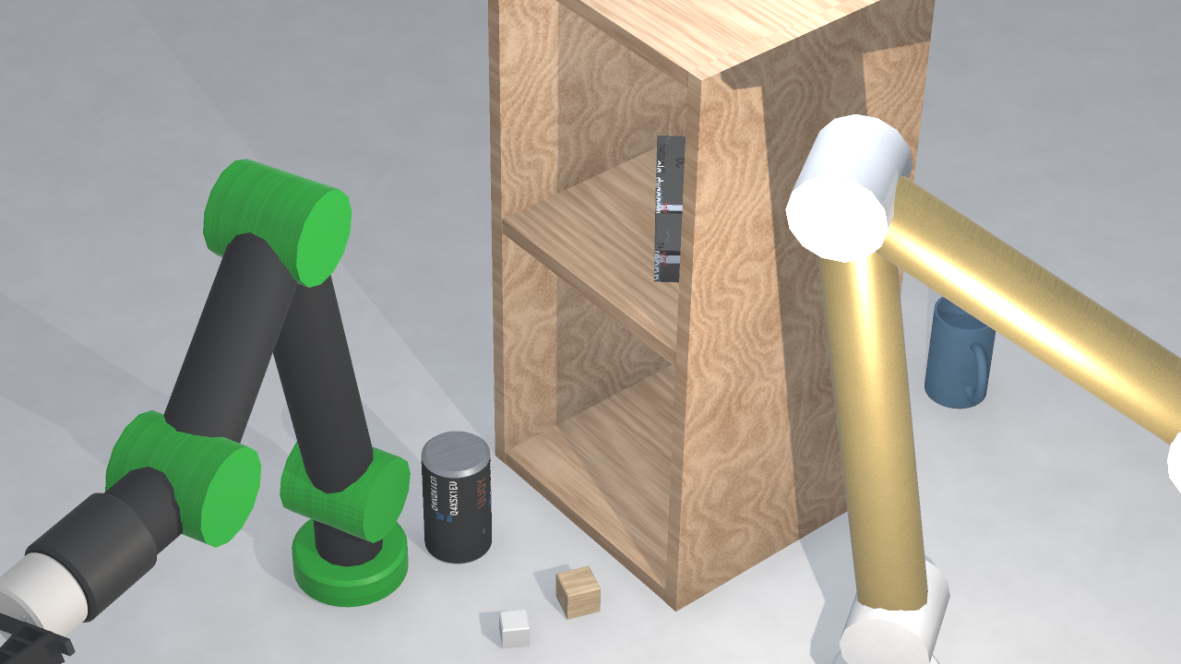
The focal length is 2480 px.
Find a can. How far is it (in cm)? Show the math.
Pixel: (457, 497)
Edges: (455, 431), (457, 563)
Span in the image = √((457 − 455)² + (563 − 431)²) = 132 px
Actual span ≈ 13.3 cm
Distance from the camera = focal length × actual span / span in the image = 2480 × 13.3 / 132 = 249.9 cm
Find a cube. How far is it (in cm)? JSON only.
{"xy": [514, 629], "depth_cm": 231.3}
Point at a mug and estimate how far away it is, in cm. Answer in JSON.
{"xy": [958, 357], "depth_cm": 256.1}
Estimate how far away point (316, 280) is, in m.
2.059
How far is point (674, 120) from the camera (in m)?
2.423
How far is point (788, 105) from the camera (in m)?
2.077
